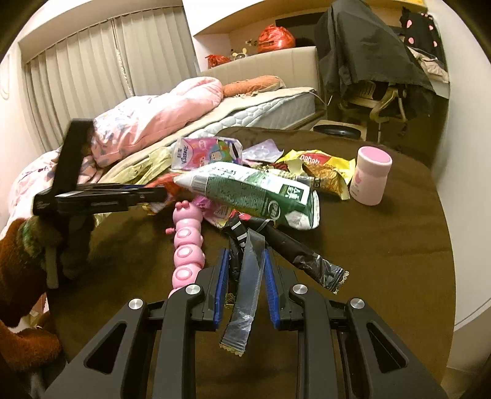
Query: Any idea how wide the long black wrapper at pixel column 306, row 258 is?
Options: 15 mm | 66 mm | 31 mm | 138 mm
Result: 15 mm
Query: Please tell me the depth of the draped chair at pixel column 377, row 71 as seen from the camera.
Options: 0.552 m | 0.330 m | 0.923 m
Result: 0.552 m
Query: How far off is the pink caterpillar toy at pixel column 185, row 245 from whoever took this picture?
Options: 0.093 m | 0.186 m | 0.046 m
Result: 0.186 m
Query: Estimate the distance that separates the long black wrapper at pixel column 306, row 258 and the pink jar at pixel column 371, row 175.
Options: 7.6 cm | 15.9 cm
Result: 15.9 cm
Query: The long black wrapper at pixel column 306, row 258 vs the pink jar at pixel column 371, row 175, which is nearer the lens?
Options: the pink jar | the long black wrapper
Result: the long black wrapper
